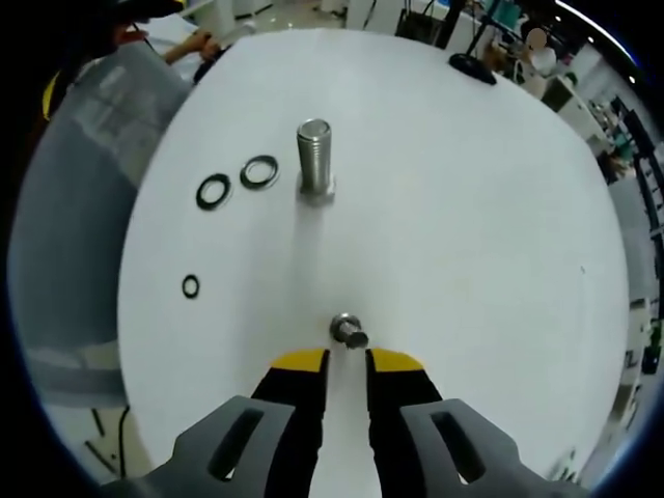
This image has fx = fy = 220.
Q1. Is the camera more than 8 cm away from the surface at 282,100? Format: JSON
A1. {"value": true}

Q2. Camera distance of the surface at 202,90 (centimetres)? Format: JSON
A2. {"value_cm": 19.9}

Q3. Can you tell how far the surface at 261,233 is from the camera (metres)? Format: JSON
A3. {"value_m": 0.155}

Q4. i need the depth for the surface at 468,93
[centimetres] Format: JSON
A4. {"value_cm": 22.9}

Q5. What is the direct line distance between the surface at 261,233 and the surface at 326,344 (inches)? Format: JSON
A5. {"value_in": 3.6}

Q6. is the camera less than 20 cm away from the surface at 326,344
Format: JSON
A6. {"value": true}

